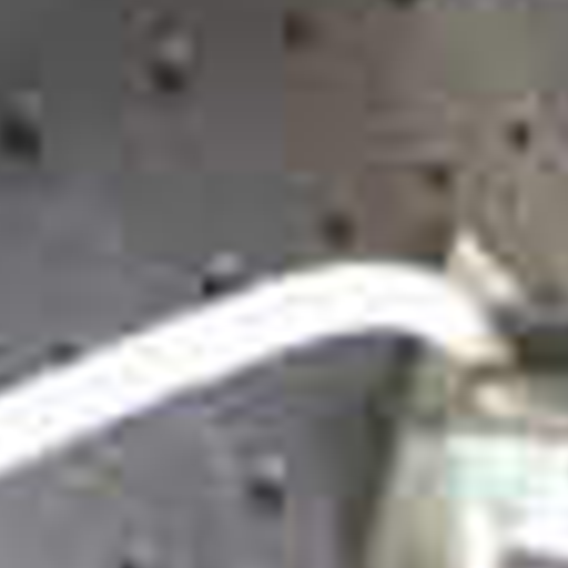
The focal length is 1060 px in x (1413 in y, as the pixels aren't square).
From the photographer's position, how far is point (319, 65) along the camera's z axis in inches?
6.63

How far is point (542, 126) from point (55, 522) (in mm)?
114

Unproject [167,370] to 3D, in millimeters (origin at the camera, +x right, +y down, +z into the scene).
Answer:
(-13, 7, 120)

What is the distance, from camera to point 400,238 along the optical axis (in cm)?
17.7

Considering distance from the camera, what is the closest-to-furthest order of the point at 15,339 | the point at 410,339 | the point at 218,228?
the point at 15,339 → the point at 218,228 → the point at 410,339

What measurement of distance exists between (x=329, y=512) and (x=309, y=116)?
0.153 ft

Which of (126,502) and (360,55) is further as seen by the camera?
(360,55)

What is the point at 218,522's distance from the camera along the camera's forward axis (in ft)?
0.50

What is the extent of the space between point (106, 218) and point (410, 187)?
0.06 metres

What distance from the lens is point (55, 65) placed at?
0.14 m

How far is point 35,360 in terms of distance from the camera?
0.14 metres

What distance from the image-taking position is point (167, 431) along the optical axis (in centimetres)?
14.8

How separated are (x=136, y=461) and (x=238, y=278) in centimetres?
2.6

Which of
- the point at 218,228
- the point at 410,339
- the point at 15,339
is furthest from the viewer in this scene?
the point at 410,339

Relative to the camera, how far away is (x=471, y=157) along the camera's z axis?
7.46 inches

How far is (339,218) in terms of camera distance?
0.17 m

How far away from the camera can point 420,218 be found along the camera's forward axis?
0.18m

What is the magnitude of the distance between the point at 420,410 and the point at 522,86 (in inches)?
2.22

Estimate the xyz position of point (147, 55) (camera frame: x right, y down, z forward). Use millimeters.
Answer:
(-19, -24, 149)

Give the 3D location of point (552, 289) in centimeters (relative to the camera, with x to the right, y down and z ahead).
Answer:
(5.3, 0.0, 20.5)

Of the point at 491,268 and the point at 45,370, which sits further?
the point at 491,268

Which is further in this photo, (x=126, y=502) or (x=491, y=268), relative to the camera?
(x=491, y=268)
